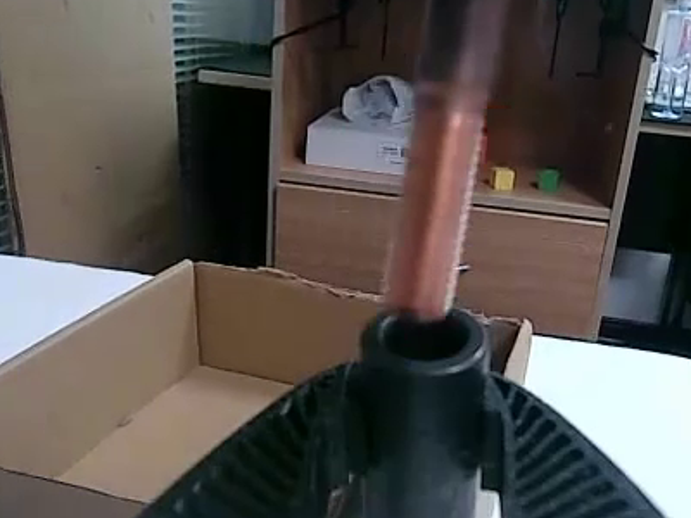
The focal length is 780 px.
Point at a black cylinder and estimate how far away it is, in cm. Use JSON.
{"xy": [422, 370], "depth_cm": 11.3}
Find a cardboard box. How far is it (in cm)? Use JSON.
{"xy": [104, 454], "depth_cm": 27.3}
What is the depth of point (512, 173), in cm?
101.1
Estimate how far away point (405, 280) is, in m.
0.12
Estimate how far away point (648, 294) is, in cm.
151.6
